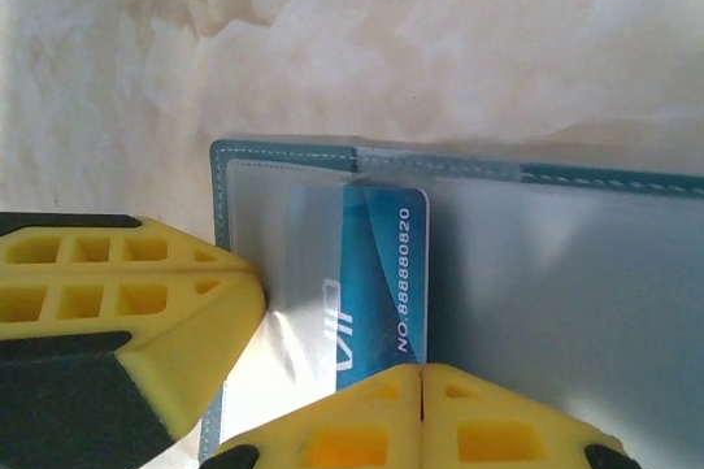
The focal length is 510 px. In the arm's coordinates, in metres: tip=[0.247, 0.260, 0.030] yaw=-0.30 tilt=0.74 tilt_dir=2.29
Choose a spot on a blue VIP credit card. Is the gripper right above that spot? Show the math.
Blue VIP credit card: pixel (383, 272)
Where the gripper would land: (469, 361)
Gap right in the picture ≈ -0.013 m
Gap up in the picture ≈ 0.020 m
Picture right, in the arm's axes = (cos(yaw), sin(yaw)) = (cos(-0.30), sin(-0.30)) = (0.955, -0.296)
Picture up, in the arm's axes = (-sin(yaw), cos(yaw)) = (0.296, 0.955)
Move = gap right × picture right + gap up × picture up = -0.013 × (0.955, -0.296) + 0.020 × (0.296, 0.955) = (-0.006, 0.023) m
New position = tip + move = (0.247, 0.260) + (-0.006, 0.023) = (0.241, 0.283) m
Length of the move = √((-0.006)² + 0.023²) = 0.024 m
Lined up (within 0.02 m)? 0.024 ≥ 0.02, so no
